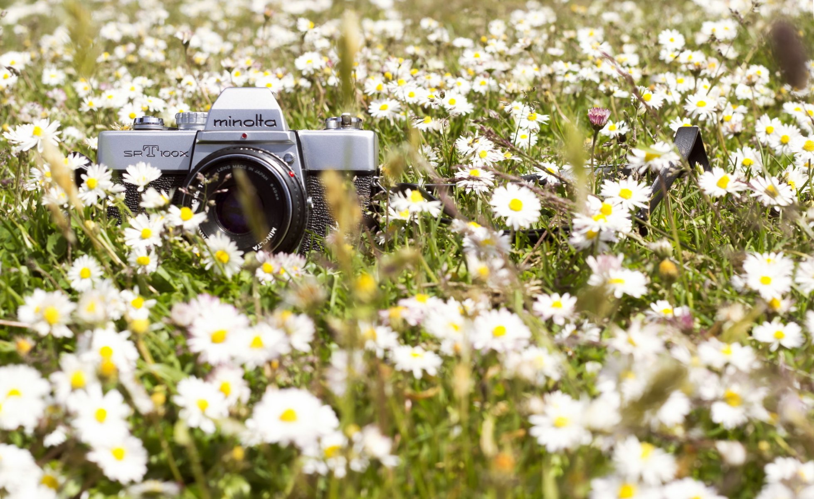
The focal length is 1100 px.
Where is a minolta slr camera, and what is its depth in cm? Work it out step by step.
Position in the image: (260, 163)
Endpoints: (99, 151), (373, 180)
Apparent span = √((373 − 99)² + (180 − 151)²) = 276 px
Real span ≈ 13.6 cm
Depth = focal length × real span / apparent span = 1100 × 13.6 / 276 = 54.2 cm
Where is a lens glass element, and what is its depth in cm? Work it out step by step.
Position in the image: (231, 211)
Endpoints: (225, 188), (240, 234)
Apparent span = √((240 − 225)² + (234 − 188)²) = 48 px
Real span ≈ 2.4 cm
Depth = focal length × real span / apparent span = 1100 × 2.4 / 48 = 55.0 cm
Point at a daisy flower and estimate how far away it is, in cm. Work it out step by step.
Position in the image: (290, 419)
Endpoints: (247, 420), (336, 418)
Apparent span = √((336 − 247)² + (420 − 418)²) = 89 px
Real span ≈ 3.2 cm
Depth = focal length × real span / apparent span = 1100 × 3.2 / 89 = 39.6 cm
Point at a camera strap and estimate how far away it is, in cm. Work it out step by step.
Position in the image: (658, 187)
Endpoints: (384, 190), (709, 163)
Apparent span = √((709 − 384)² + (190 − 163)²) = 326 px
Real span ≈ 16.9 cm
Depth = focal length × real span / apparent span = 1100 × 16.9 / 326 = 57.0 cm
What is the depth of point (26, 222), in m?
0.538
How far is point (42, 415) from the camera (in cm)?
40.9
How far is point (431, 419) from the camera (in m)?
0.425
